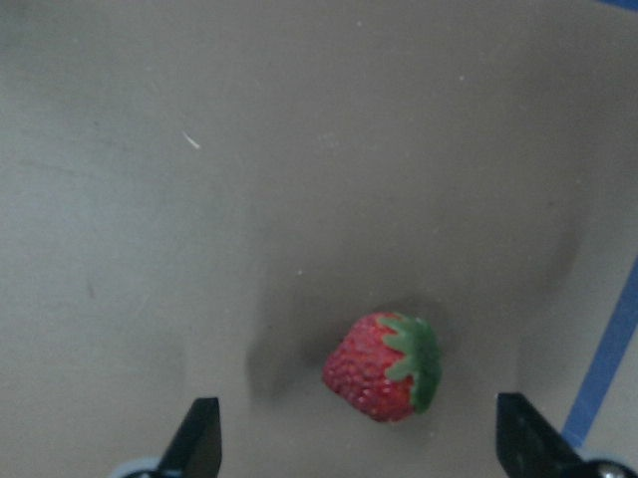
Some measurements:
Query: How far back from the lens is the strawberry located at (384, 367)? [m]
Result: 0.128 m
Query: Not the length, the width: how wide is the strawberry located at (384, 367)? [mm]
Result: 30 mm
